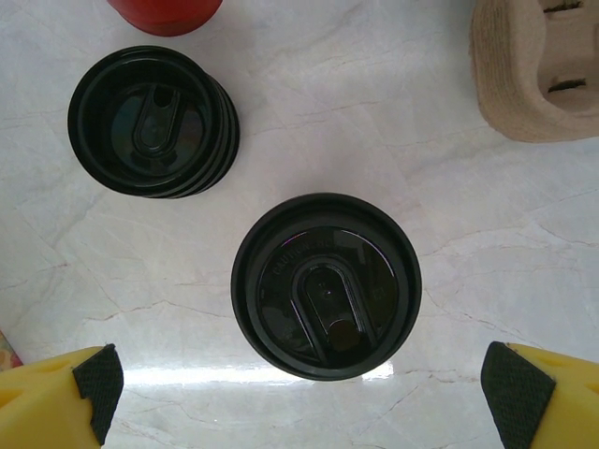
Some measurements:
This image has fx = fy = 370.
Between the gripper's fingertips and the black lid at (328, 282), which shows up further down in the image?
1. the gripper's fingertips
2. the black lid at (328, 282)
1.
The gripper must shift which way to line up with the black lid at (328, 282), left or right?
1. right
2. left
1.
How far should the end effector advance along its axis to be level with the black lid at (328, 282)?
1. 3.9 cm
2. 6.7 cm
2.
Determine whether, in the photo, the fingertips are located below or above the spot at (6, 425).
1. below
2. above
2.
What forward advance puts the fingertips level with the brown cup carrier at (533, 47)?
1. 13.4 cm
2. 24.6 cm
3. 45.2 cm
1.
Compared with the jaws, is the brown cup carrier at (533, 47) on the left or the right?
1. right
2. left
1.
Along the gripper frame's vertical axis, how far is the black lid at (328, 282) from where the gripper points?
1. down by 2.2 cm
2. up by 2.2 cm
1.
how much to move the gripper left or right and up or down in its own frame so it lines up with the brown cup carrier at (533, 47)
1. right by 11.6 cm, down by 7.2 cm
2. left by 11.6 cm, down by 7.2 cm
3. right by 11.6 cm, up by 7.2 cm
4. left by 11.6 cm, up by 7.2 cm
3.
